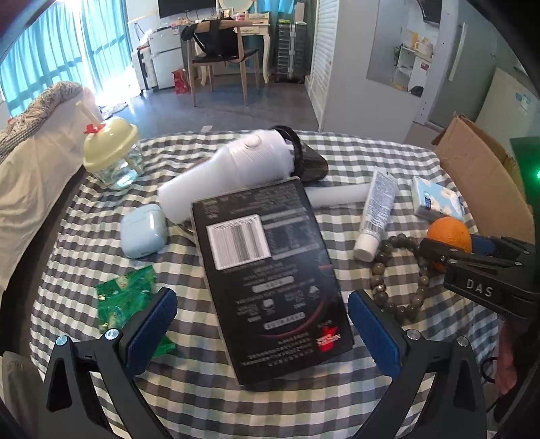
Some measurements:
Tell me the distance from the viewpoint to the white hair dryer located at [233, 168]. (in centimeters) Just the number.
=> 13.0
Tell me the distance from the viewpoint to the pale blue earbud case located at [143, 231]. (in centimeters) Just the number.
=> 16.1
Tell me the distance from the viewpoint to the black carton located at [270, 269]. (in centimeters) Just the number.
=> 11.8
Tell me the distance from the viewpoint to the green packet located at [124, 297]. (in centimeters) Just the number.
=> 13.8
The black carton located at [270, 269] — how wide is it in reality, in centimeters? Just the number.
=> 7.4
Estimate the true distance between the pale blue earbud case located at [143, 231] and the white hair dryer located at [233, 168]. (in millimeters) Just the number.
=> 100
